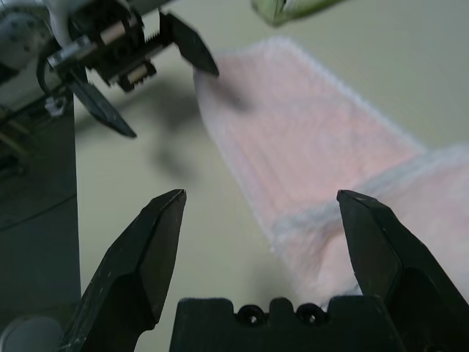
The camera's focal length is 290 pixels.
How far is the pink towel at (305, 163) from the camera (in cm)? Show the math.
True size ~ 12.3 cm
Endpoints: (246, 196), (386, 119)
Apparent size = sqrt((386 - 246)**2 + (196 - 119)**2) = 160 px
Distance from the camera = focal length * true size / apparent size = 290 * 12.3 / 160 = 22.3 cm
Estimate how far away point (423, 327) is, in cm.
7.1
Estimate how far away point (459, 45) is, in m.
0.246
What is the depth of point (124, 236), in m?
0.087
